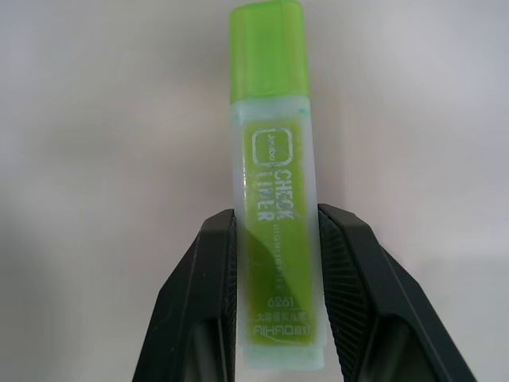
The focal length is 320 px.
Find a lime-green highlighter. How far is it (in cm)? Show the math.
Pixel: (281, 308)
Opposite edges: (234, 187), (315, 184)
Size in pixels = sqrt((315 - 234)^2 + (187 - 184)^2) = 81 px
True size: about 2.2 cm
Depth = focal length * true size / size in pixels = 320 * 2.2 / 81 = 8.7 cm
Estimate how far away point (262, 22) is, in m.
0.09
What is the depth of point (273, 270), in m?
0.08
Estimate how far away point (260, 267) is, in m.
0.08
